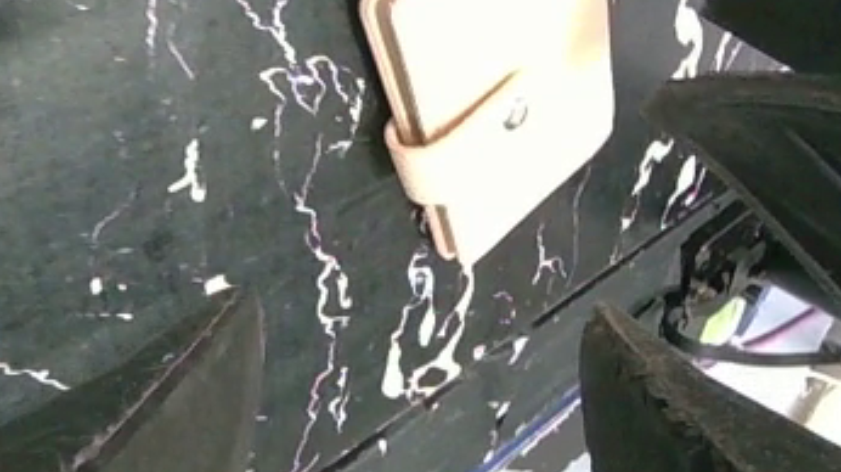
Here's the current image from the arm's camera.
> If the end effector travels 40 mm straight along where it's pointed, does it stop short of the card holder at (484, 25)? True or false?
True.
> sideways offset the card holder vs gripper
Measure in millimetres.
16 right
